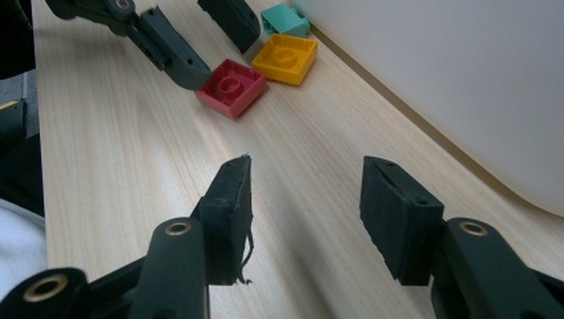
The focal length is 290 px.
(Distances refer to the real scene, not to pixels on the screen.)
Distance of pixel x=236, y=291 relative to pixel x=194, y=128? Somewhere around 9.7 centimeters.
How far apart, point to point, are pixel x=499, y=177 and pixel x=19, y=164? My estimate is 35.6 centimeters.
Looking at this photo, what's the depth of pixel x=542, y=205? I'd estimate 11.3 centimeters.
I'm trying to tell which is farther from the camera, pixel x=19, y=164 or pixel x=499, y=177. Pixel x=19, y=164 is further away.
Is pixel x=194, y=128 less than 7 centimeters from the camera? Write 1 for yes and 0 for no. 0
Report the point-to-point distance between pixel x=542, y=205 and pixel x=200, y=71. Around 15.8 centimeters.
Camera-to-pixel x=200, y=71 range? Estimated at 14.2 centimeters.
